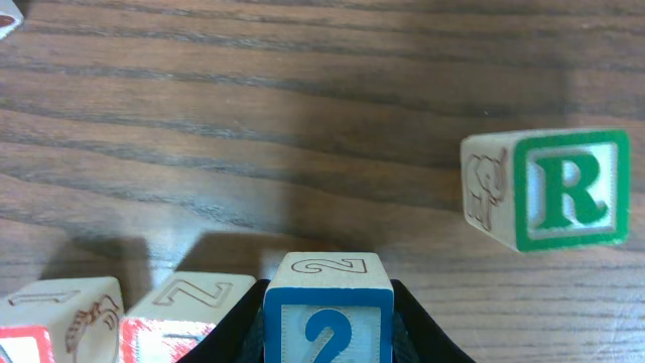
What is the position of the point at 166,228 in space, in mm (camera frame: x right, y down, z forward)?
(-54, 16, 112)

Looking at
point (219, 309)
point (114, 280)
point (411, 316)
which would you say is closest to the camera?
point (411, 316)

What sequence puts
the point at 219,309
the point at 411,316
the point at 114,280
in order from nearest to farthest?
the point at 411,316 → the point at 219,309 → the point at 114,280

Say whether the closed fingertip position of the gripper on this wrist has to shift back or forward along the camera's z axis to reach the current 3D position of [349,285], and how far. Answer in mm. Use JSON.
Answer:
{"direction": "back", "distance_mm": 20}

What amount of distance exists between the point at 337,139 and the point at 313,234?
0.033 m

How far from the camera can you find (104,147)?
108 mm

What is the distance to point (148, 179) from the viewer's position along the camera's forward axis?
0.359 ft

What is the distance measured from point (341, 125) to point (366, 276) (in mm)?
50

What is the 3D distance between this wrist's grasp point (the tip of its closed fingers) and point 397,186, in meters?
0.044

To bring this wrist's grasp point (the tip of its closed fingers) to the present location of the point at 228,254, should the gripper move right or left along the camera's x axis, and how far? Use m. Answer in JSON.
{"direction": "left", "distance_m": 0.033}

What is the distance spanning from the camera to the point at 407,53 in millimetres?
105

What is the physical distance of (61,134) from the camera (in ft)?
0.351

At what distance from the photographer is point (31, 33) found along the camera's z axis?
0.102 m

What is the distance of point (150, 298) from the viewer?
94mm

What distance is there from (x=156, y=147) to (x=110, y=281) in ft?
0.161

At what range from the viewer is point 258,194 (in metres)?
0.111

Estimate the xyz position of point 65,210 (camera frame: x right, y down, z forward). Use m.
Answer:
(-0.089, 0.010, 0.110)

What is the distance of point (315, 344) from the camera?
7.5cm

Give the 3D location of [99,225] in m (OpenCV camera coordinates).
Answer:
(-0.077, 0.015, 0.111)

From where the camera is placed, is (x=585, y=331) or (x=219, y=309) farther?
(x=585, y=331)

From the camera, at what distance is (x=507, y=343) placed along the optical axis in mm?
120

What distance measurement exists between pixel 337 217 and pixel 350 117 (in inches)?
1.33

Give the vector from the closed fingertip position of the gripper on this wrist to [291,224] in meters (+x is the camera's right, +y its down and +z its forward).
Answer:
(-0.010, -0.019, 0.017)

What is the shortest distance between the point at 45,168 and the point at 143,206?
3.4cm

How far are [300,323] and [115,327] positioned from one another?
7.6 centimetres

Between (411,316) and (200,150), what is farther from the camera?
(200,150)

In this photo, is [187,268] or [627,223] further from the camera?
[187,268]
